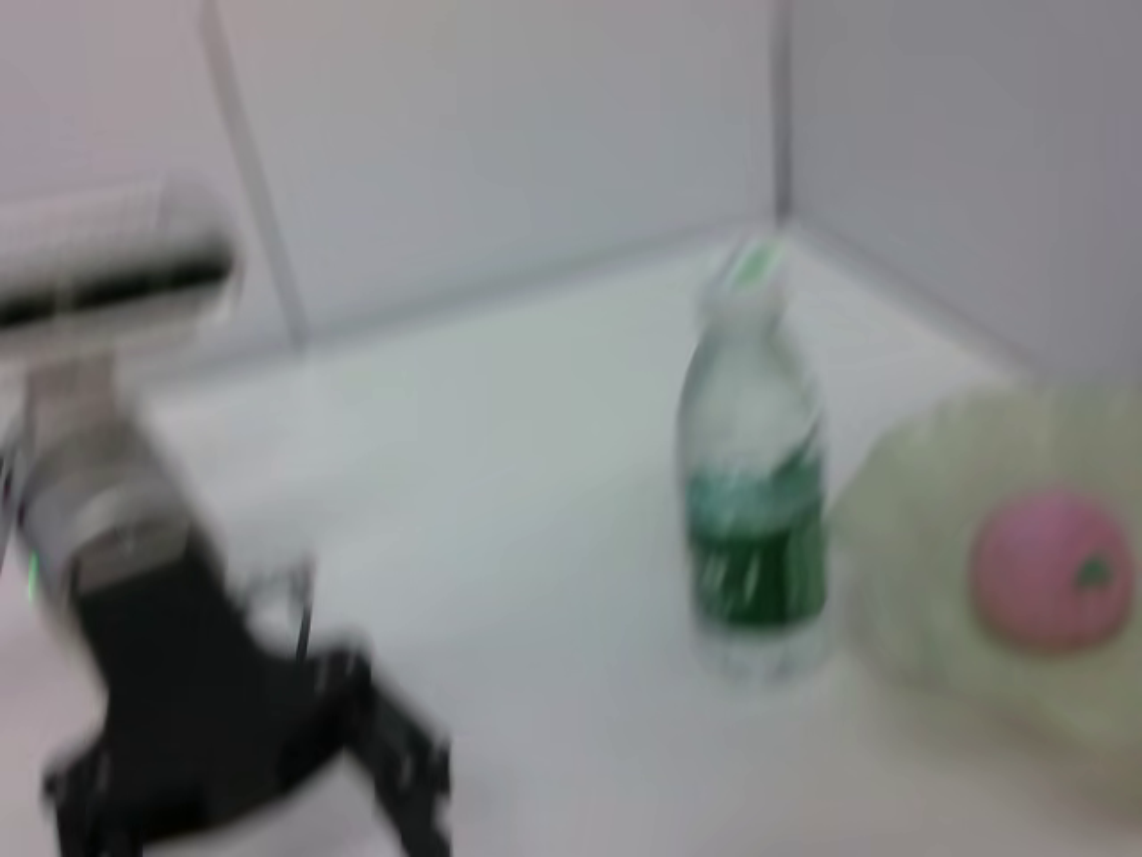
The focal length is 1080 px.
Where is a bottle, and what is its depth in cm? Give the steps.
Position in the image: (753, 518)
Opposite edges: (679, 462), (825, 451)
Size in the image = sqrt((825 - 679)**2 + (462 - 451)**2) = 146 px
Real size ~ 5.8 cm
Depth = focal length * real size / size in the image = 1080 * 5.8 / 146 = 42.9 cm
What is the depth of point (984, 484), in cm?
51.1
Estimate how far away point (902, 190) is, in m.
0.73
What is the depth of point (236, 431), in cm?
73.6
